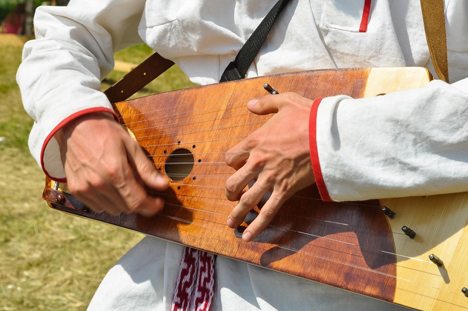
Is the brown leather strap seen at [137, 78] or the red cuff trim seen at [315, 151] the nearer one?
[A] the brown leather strap
[B] the red cuff trim
Answer: [B] the red cuff trim
Can you estimate how wide the brown leather strap seen at [137, 78] actually is, in cm?
Answer: 3 centimeters.
